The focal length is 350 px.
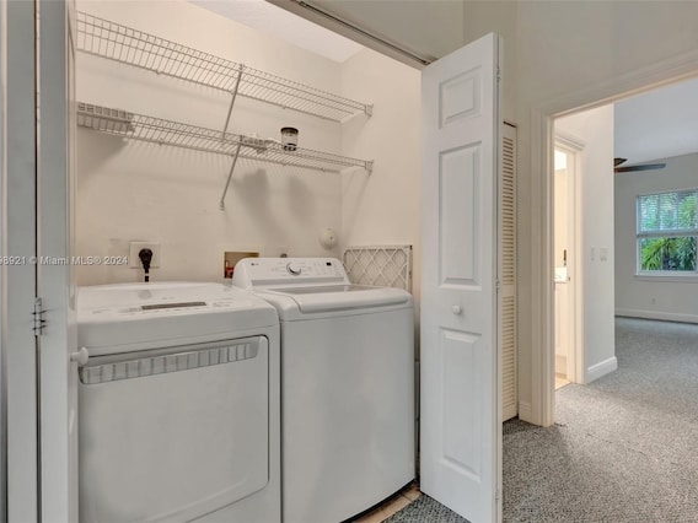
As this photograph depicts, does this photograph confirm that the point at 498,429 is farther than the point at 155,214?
No

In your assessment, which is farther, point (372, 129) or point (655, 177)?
point (655, 177)

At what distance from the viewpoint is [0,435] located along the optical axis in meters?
0.63

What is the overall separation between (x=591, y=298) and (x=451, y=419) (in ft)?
7.43

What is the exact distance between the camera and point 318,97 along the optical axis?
7.52ft

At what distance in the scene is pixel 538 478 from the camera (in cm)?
165

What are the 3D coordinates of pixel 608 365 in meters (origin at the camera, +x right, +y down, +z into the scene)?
(2.34, 0.93, 3.08)

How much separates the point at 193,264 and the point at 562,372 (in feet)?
10.1

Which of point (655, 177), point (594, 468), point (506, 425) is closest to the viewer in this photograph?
point (594, 468)

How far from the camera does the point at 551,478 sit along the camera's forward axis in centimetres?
165

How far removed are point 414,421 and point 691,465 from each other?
1.44 meters

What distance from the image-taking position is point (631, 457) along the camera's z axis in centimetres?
180

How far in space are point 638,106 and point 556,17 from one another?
7.92ft

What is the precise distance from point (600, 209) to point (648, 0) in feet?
5.91

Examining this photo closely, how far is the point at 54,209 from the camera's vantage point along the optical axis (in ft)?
2.15

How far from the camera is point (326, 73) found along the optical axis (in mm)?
2364

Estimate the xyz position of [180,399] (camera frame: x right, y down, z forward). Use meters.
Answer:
(-0.49, 0.40, 1.05)

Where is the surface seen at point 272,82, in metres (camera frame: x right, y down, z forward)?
(-0.43, -1.02, 2.04)

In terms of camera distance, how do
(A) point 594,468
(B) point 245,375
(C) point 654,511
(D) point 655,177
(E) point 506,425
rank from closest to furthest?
(B) point 245,375 < (C) point 654,511 < (A) point 594,468 < (E) point 506,425 < (D) point 655,177

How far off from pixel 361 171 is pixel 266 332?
137cm

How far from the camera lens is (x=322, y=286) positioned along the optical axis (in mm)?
1893

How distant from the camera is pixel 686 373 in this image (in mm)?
3030

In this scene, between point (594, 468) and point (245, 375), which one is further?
point (594, 468)
